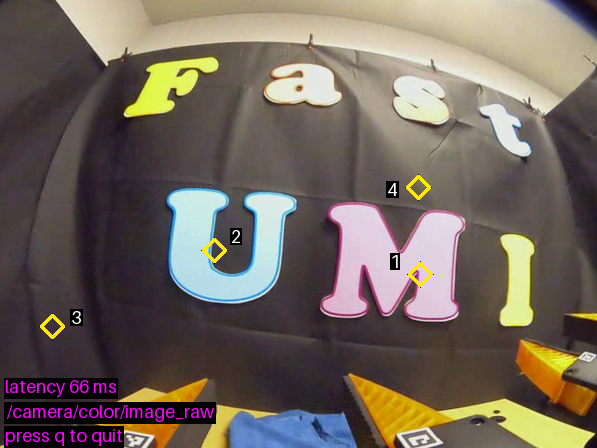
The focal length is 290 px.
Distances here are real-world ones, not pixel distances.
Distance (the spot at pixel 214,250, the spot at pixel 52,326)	528 mm
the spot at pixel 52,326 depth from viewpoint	490 mm
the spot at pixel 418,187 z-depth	686 mm
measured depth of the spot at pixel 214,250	633 mm
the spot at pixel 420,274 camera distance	600 mm
